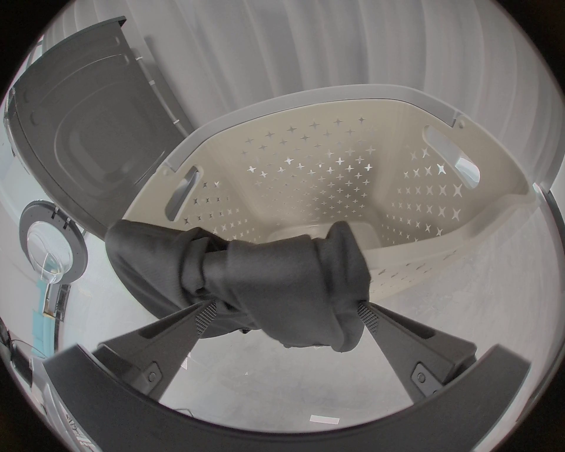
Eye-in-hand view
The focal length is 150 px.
<question>Depth check: is the basket at <329, 98> in front of the bunched garment at <277, 282> from the camera's point of view?
1: Yes
2: No</question>
<answer>2</answer>
<question>Depth check: is the spot at <264, 191> in front of the spot at <241, 250> from the camera's point of view?
1: No
2: Yes</question>
<answer>1</answer>
<question>Depth check: is the spot at <313, 150> in front of the spot at <343, 256> from the camera's point of view?
1: Yes
2: No</question>
<answer>2</answer>
<question>Depth check: is the spot at <367, 184> in front of the spot at <210, 312> from the camera's point of view?
1: No
2: Yes</question>
<answer>1</answer>
